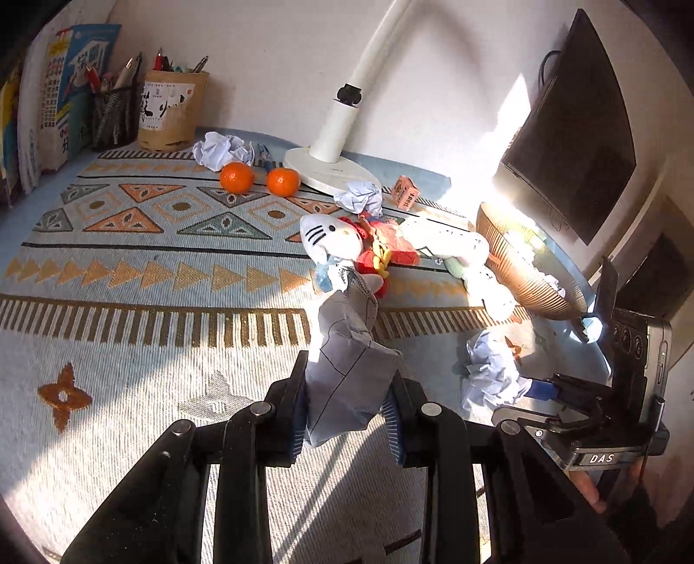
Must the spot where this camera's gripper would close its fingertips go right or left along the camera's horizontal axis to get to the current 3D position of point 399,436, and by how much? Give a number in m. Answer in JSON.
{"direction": "right", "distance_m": 0.017}

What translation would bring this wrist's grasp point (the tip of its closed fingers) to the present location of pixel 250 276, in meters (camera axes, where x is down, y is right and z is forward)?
(-0.045, -0.071, 0.063)

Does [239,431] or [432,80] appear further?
[432,80]

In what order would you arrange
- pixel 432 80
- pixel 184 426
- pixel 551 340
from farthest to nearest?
pixel 432 80 → pixel 551 340 → pixel 184 426

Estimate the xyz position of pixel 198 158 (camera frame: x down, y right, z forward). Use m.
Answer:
(-0.164, -0.182, 0.268)

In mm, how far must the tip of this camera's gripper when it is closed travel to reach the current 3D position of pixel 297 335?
55

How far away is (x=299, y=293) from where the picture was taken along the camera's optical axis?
0.202 metres

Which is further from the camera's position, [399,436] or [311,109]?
[311,109]

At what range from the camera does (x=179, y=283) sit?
0.535 ft

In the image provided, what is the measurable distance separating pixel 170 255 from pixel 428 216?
0.399 m

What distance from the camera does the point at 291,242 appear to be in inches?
9.50

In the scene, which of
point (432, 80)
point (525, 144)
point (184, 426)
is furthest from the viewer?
point (525, 144)

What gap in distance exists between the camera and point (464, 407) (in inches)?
7.19

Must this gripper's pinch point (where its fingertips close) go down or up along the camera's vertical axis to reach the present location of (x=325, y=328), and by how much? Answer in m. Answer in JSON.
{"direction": "up", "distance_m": 0.022}

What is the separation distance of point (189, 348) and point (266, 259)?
0.102 m

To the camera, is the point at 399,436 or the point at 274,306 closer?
the point at 399,436

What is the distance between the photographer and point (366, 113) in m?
0.410

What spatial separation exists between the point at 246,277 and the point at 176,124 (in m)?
0.271

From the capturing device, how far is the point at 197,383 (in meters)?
0.125

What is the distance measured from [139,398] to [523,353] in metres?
0.371

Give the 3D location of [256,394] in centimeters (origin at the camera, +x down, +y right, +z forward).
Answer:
(5.9, -4.9, 13.6)

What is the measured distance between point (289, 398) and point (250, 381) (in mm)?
71

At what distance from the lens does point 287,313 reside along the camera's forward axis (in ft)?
0.605

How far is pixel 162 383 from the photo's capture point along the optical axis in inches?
4.52

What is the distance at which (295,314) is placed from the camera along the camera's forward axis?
186 millimetres

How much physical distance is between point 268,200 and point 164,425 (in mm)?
247

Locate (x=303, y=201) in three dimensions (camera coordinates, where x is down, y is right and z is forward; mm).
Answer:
(-104, -48, 303)
